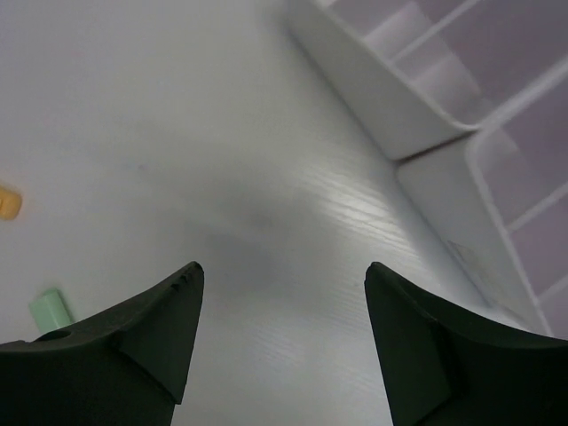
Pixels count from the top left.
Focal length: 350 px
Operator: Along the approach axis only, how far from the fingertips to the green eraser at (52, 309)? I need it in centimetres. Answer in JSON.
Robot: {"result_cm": 5.2}
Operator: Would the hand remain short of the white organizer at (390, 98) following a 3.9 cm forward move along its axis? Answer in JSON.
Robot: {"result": true}
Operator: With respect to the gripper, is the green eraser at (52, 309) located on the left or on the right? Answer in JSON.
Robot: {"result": "left"}
